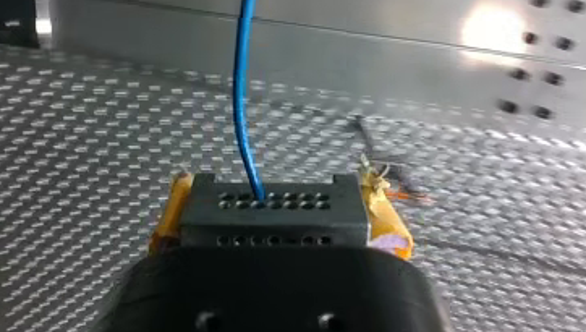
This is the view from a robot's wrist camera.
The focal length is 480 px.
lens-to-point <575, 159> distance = 46 centimetres
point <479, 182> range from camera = 46 centimetres
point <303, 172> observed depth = 46 centimetres
